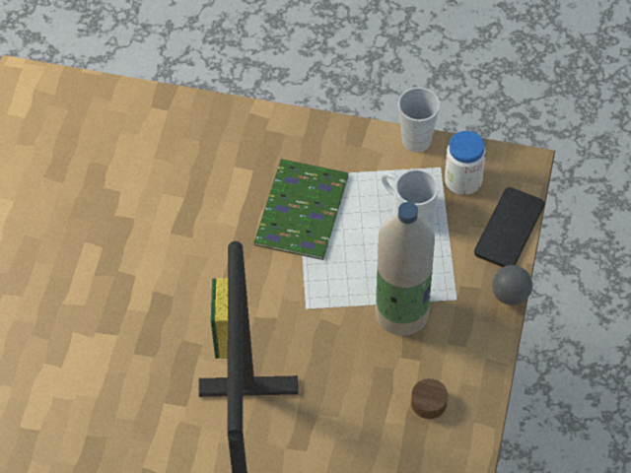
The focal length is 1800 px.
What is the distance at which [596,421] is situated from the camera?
3878 mm

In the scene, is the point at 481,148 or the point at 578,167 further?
the point at 578,167

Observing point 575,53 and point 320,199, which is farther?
point 575,53

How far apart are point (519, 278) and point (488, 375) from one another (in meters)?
0.167

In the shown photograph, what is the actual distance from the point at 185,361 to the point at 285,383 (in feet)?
0.560

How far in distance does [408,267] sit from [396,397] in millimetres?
245

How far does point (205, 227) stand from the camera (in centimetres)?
307.6

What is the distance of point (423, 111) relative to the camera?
123.45 inches

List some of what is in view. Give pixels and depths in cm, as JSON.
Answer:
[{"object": "jar", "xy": [464, 163], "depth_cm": 302.1}, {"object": "ball", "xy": [512, 285], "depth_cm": 293.5}]

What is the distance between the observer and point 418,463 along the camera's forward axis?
9.304 feet

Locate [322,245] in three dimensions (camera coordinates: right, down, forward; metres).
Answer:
(0.012, 0.016, 3.041)

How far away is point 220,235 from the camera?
10.062ft

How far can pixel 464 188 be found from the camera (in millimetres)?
3082

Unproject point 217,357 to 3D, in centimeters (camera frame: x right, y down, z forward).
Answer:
(-14.0, 17.3, 258.1)

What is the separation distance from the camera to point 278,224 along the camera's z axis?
306.5 cm

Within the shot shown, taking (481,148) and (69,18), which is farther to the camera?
(69,18)

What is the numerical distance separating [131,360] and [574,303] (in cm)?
140.5

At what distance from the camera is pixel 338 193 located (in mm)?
3097
